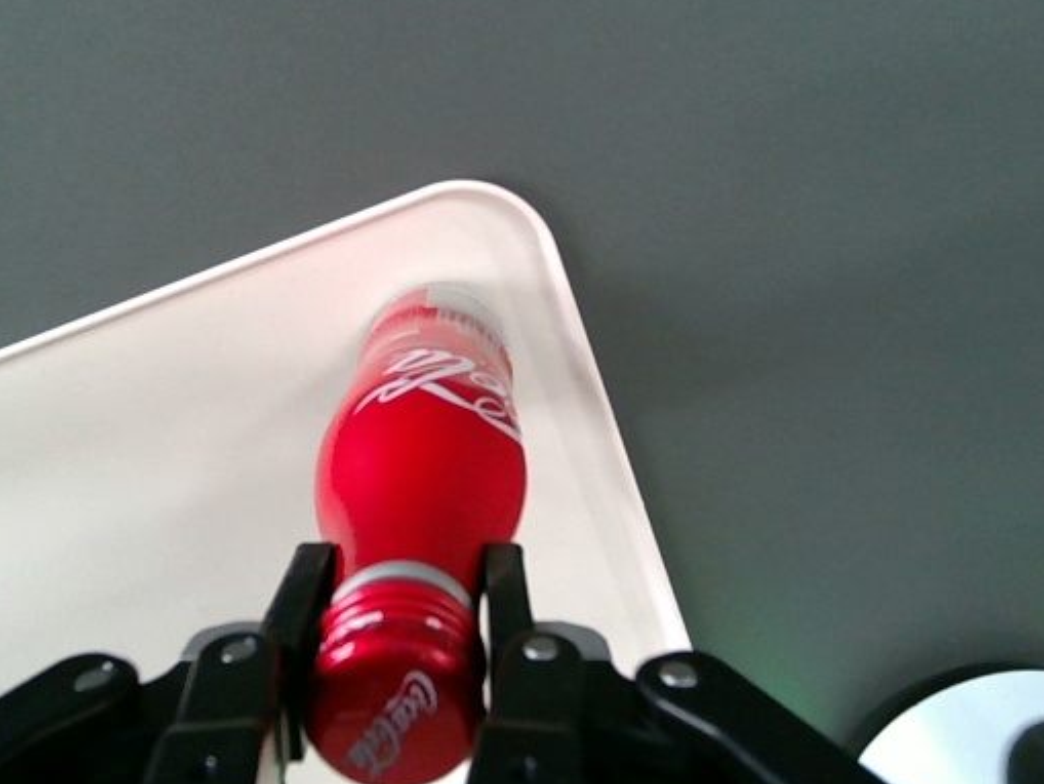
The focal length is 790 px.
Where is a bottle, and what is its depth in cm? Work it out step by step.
Location: (423, 458)
Edges: (320, 533), (503, 539)
Span in the image = √((503 - 320)² + (539 - 533)²) = 183 px
Actual span ≈ 3.7 cm
Depth = focal length × actual span / span in the image = 790 × 3.7 / 183 = 16.0 cm
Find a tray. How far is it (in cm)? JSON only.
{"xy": [95, 487], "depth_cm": 30.9}
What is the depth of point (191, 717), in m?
0.094
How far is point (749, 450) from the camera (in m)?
0.325
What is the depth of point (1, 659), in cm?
33.4
